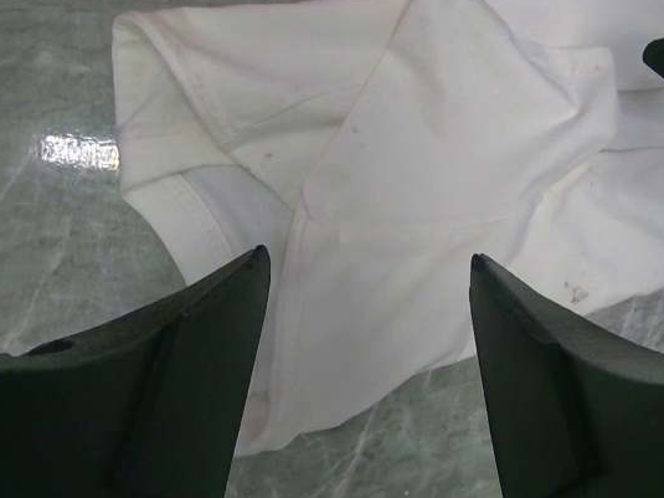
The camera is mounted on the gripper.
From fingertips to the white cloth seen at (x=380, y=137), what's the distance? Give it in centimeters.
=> 16.1
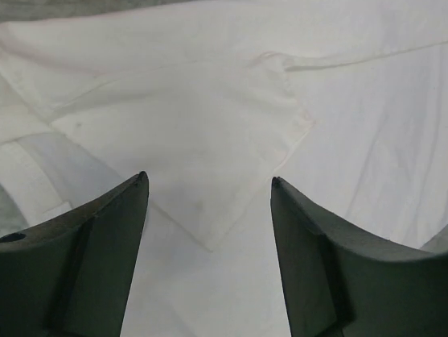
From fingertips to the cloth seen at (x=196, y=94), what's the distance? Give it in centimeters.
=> 17.2
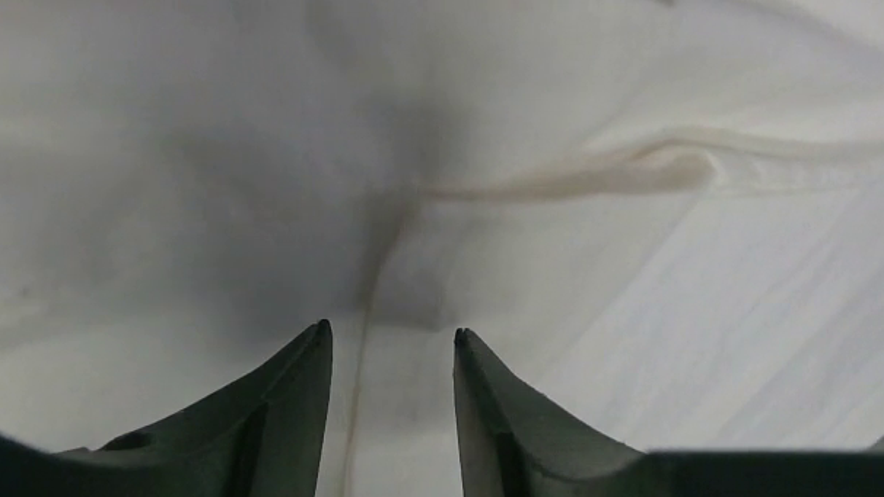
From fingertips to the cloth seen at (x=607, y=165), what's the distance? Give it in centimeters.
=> 8.3
